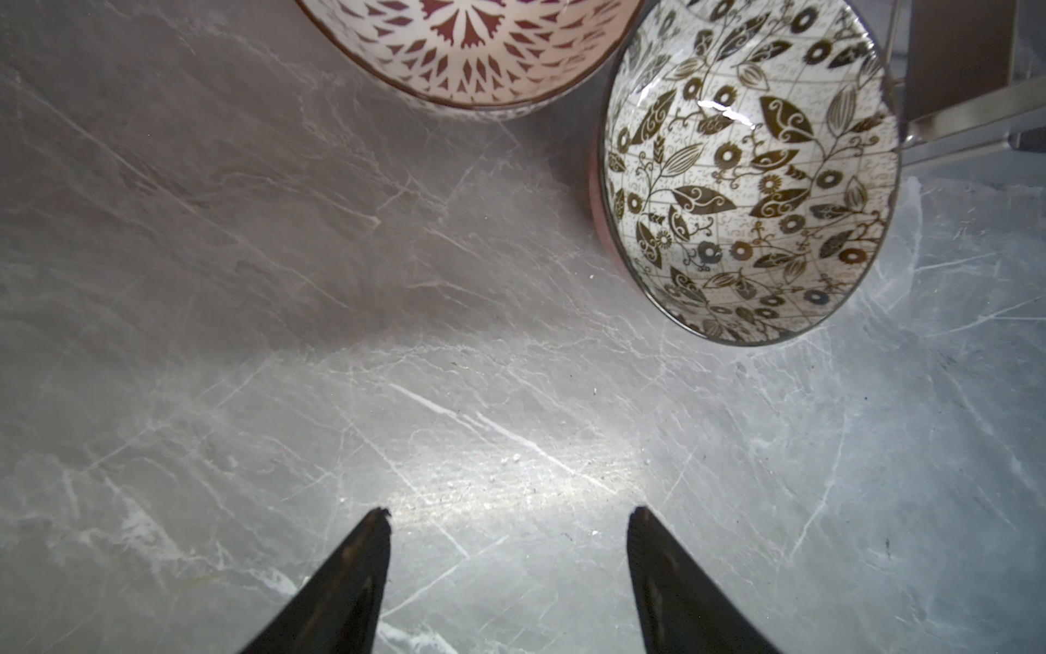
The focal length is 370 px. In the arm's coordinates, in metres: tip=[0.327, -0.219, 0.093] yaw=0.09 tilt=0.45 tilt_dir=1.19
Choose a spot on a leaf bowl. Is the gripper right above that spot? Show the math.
Leaf bowl: at (747, 171)
Going straight down, the gripper lands at: (476, 425)
Offset right in the picture ≈ 0.123 m
Offset up in the picture ≈ 0.109 m
Picture right, in the arm's axes = (cos(yaw), sin(yaw)) = (cos(0.09), sin(0.09)) = (0.996, 0.090)
Picture up, in the arm's axes = (-sin(yaw), cos(yaw)) = (-0.090, 0.996)
Move = offset right × picture right + offset up × picture up = 0.123 × (0.996, 0.090) + 0.109 × (-0.090, 0.996) = (0.113, 0.120) m
New position = tip + move = (0.327, -0.219) + (0.113, 0.120) = (0.440, -0.099) m
Distance to move = √(0.113² + 0.120²) = 0.165 m
Lined up (within 0.02 m)? 0.165 ≥ 0.02, so no
